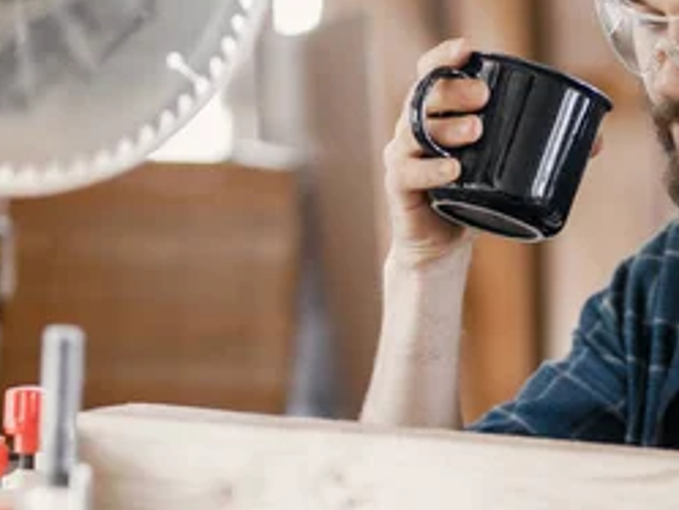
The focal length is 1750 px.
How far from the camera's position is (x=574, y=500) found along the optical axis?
112 cm

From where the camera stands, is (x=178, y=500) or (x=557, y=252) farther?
(x=557, y=252)

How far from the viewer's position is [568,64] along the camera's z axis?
3712mm

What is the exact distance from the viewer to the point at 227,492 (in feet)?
3.93

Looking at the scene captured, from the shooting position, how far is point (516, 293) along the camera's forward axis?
3836mm

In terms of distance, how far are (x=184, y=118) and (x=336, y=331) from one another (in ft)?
10.7

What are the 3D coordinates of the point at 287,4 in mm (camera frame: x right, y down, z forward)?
(-129, -629, 4440)

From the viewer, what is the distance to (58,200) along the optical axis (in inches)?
157

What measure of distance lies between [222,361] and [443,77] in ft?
8.34

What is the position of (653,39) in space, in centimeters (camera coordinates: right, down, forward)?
(30, -20, 166)

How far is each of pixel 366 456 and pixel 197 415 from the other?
0.15 metres

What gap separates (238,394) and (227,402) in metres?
0.03

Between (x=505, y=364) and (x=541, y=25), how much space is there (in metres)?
0.74

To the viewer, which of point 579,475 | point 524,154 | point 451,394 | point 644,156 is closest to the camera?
point 579,475

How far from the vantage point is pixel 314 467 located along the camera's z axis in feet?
3.84

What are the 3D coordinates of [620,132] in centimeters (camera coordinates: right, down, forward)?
(60, -26, 370)

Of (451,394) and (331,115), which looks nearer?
(451,394)

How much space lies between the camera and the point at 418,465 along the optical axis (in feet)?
3.77

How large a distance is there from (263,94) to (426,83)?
319 centimetres

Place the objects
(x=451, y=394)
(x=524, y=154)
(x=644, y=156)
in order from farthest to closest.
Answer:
(x=644, y=156), (x=451, y=394), (x=524, y=154)

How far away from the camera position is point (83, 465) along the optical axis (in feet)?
3.86

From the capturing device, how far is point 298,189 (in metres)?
4.25

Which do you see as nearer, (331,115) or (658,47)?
(658,47)
